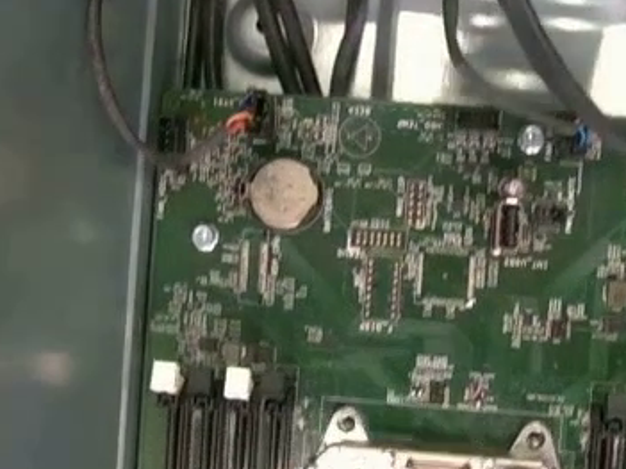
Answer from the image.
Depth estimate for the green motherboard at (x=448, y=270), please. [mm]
209 millimeters
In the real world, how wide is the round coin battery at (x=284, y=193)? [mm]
20 millimeters
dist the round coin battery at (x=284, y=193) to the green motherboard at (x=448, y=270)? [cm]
5.3 centimeters
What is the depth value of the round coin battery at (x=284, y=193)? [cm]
20.4 centimeters
